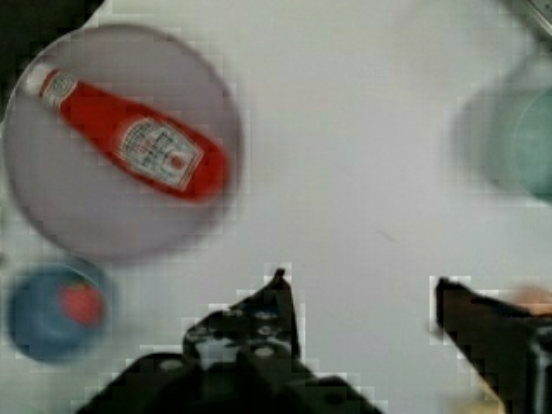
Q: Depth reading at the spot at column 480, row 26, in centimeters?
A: 57.6 centimeters.
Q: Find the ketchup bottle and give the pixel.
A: column 131, row 144
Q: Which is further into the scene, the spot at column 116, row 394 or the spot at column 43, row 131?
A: The spot at column 43, row 131.
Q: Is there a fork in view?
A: Nope.
